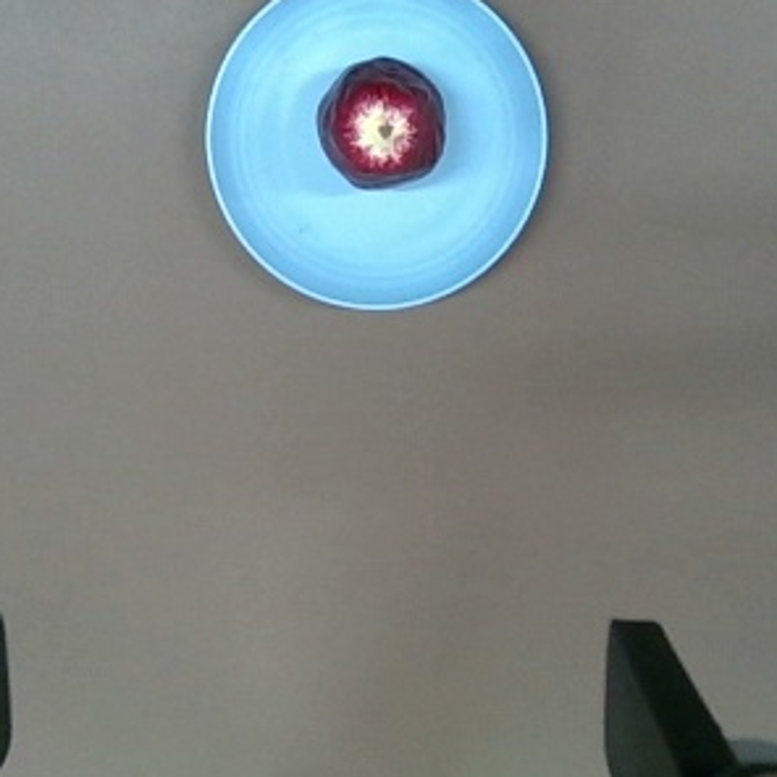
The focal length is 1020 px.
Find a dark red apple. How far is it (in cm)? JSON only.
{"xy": [381, 111], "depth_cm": 52.7}
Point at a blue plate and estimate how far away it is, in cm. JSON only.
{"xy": [389, 245], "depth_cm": 62.5}
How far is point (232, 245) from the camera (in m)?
0.636
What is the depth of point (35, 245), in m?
0.640
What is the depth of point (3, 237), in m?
0.640
